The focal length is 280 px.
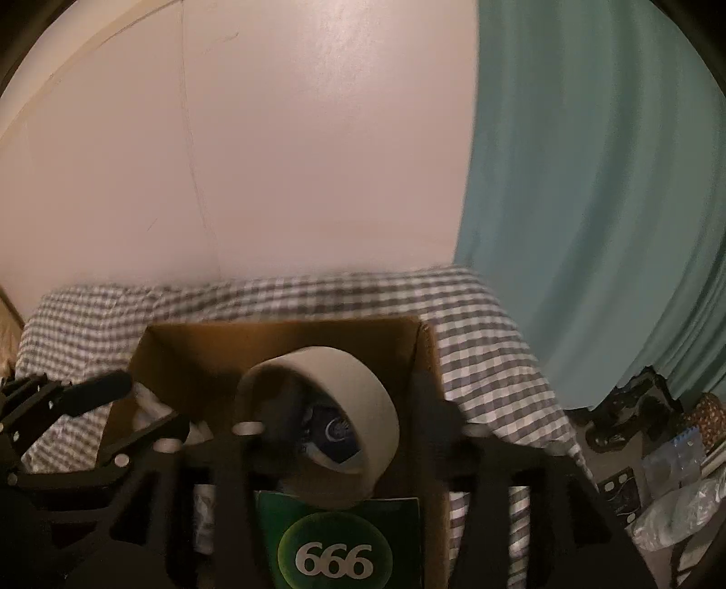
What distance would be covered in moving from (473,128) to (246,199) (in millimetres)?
250

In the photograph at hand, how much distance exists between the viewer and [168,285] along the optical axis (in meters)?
0.318

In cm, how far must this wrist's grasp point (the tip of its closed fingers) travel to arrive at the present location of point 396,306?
17.1

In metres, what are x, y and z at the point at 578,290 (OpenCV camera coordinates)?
(0.462, -0.024, 0.455)

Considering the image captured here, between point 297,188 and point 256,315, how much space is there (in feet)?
0.449

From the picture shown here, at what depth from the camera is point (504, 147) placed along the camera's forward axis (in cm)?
27.4

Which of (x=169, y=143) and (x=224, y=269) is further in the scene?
(x=224, y=269)

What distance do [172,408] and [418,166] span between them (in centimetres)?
30.7

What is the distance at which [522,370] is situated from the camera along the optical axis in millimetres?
237

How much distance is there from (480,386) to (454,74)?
29.9 cm

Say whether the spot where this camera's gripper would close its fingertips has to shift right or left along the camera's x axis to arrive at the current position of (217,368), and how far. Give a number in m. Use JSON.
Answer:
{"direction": "left", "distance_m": 0.104}

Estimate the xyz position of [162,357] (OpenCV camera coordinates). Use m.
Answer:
(-0.140, 0.039, 0.158)

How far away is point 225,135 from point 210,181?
54 millimetres

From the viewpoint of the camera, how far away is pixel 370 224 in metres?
0.297

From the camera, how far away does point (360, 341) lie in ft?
0.516

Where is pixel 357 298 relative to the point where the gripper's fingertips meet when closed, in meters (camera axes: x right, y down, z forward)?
(-0.003, -0.040, 0.166)

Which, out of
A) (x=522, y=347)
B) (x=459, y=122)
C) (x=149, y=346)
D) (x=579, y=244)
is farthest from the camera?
(x=579, y=244)

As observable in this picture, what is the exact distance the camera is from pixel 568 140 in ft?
0.850

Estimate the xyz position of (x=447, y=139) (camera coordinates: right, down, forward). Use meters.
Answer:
(0.087, -0.163, 0.235)

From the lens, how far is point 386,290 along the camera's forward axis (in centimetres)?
31.1

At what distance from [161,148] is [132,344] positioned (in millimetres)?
243

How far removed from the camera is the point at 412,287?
0.318m

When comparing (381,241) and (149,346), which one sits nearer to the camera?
(149,346)

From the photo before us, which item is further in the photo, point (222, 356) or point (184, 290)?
point (184, 290)

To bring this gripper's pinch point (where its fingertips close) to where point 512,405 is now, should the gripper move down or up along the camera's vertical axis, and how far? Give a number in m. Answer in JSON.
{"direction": "down", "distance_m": 0.055}

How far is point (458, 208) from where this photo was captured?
0.947 ft

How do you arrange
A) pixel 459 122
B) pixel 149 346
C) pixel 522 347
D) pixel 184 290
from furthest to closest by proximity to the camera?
pixel 184 290 > pixel 522 347 > pixel 459 122 > pixel 149 346
